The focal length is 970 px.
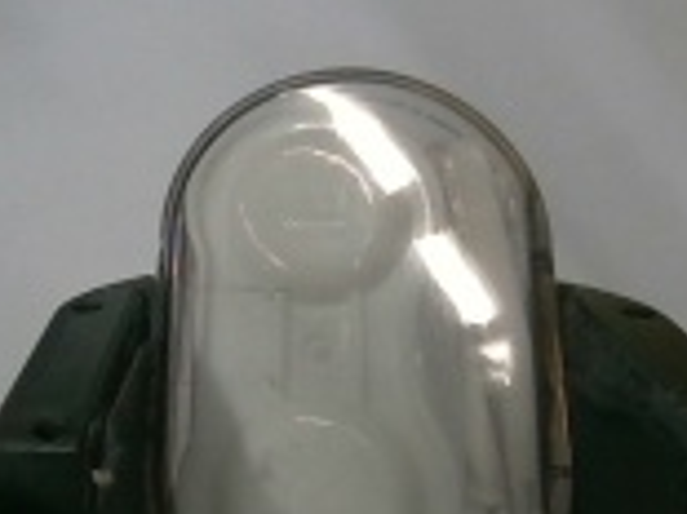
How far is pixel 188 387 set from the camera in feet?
0.284

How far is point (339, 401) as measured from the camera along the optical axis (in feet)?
0.273

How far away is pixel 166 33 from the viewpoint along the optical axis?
0.982ft

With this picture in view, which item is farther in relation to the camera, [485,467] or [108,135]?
[108,135]

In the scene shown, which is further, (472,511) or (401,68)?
(401,68)

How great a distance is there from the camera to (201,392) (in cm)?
8.6

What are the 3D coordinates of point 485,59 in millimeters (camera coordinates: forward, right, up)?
(293, 41, 58)

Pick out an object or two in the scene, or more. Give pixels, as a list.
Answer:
- clear oval plastic case [352,378]

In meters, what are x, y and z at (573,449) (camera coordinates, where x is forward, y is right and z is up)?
(0.088, 0.021, -0.017)

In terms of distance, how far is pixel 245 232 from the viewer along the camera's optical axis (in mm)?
88

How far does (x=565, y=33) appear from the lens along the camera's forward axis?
297 millimetres

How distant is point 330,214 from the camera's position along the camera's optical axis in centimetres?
8.8

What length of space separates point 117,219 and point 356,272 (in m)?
0.196

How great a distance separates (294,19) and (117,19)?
56 mm

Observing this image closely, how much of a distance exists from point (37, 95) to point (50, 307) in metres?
0.072

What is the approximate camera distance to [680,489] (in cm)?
7.2

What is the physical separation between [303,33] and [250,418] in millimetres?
230
